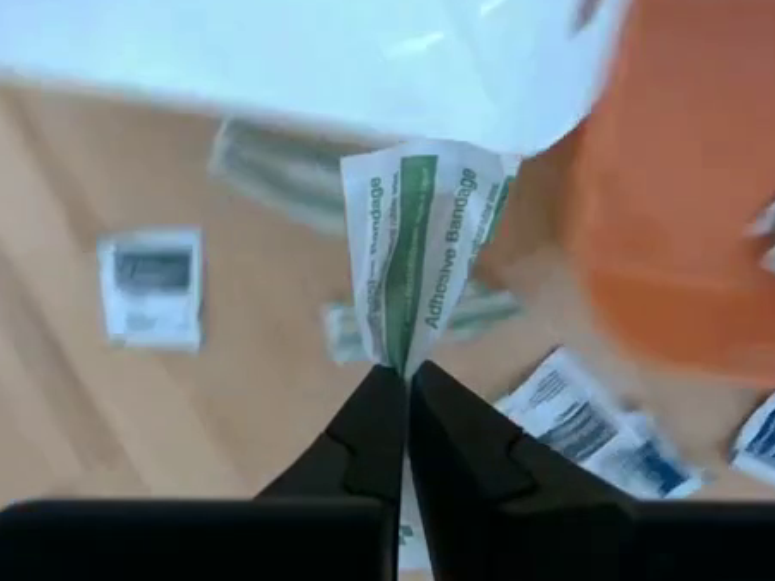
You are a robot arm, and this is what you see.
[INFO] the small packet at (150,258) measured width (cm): 4.7
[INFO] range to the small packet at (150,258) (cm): 25.2
